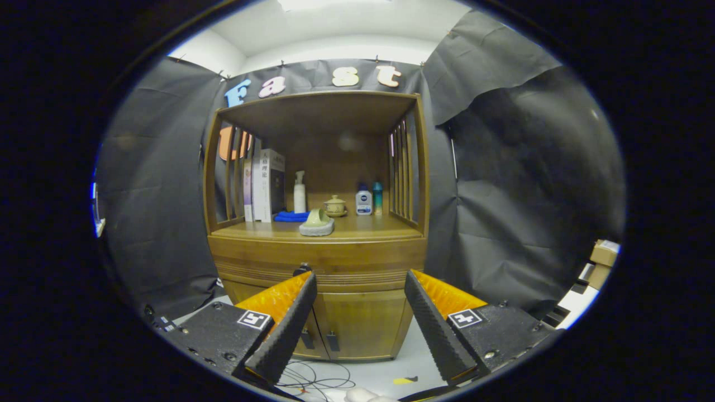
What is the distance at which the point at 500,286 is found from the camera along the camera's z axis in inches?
21.68

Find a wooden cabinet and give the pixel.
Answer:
(318, 301)

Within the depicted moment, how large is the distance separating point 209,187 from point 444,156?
3.781ft

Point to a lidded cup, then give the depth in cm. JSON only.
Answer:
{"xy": [335, 206], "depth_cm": 71.3}

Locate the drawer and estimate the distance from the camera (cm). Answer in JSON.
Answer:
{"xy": [315, 262], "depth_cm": 33.7}

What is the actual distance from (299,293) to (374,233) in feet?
1.06

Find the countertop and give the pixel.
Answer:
[365, 228]

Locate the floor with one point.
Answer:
(416, 357)

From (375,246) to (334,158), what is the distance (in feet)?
1.82

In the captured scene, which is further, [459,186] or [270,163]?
[459,186]

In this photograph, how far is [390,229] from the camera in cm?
45.8

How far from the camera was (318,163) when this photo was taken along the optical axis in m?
0.76

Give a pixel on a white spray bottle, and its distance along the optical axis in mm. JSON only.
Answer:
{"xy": [300, 192], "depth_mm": 682}

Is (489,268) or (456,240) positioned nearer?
(489,268)

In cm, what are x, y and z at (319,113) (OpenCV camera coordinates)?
(-12.8, -31.0, 46.1)

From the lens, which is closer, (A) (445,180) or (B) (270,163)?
(B) (270,163)

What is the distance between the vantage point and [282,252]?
13.13 inches

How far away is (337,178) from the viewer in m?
0.78

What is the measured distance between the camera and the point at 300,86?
2.937 ft

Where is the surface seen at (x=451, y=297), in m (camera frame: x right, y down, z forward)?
(0.058, 0.070, 0.092)

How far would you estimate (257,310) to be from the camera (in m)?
0.07

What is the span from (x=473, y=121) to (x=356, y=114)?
2.347ft

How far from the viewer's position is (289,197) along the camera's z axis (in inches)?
29.64
